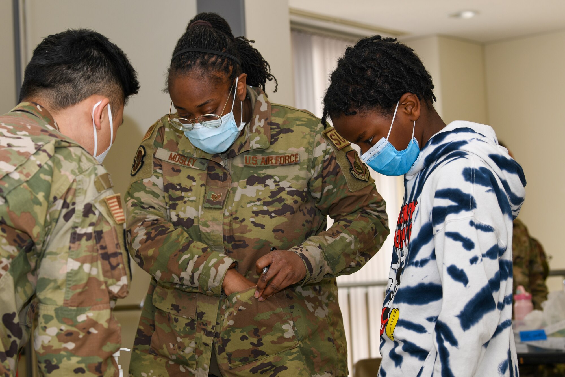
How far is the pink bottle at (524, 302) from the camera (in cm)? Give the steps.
Edges: (521, 285), (522, 320)
Physical size ≈ 18.6 cm
Apparent size = √((522 - 521)² + (320 - 285)²) = 35 px
Focal length ≈ 520 px
Distance = focal length × physical size / apparent size = 520 × 18.6 / 35 = 276.3 cm
